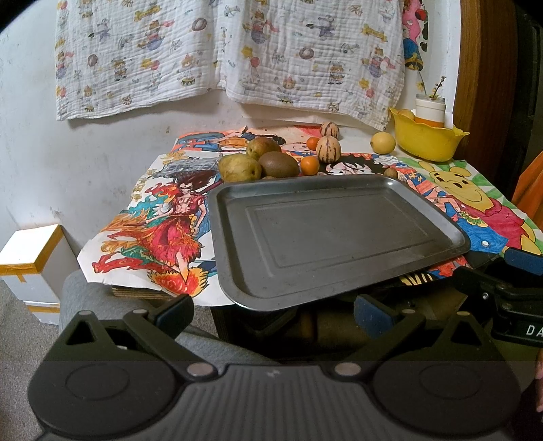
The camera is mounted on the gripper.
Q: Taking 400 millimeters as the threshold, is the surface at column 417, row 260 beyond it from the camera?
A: No
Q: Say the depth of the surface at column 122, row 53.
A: 426 millimeters
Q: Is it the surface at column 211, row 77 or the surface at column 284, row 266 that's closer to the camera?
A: The surface at column 284, row 266
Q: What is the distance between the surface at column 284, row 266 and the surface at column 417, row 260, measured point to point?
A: 140 millimeters
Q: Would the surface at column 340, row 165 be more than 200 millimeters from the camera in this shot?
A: Yes
